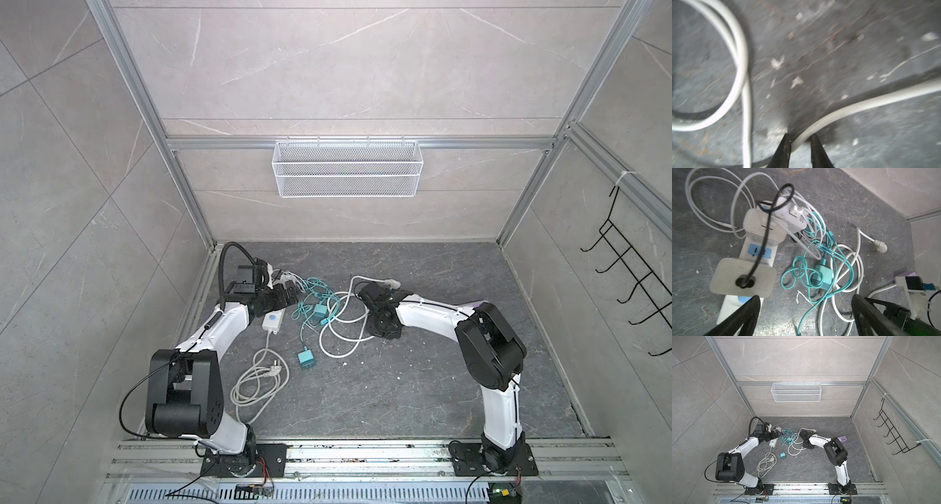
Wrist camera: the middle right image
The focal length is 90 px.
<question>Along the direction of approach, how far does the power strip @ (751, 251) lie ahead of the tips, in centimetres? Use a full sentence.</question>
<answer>For the fingertips to be even with the power strip @ (751, 251), the arm must advance 7.0 centimetres.</answer>
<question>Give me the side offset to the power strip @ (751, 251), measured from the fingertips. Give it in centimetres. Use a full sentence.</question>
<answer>I need to move sideways to line up with the power strip @ (751, 251), and the move is 8.6 centimetres to the left.</answer>
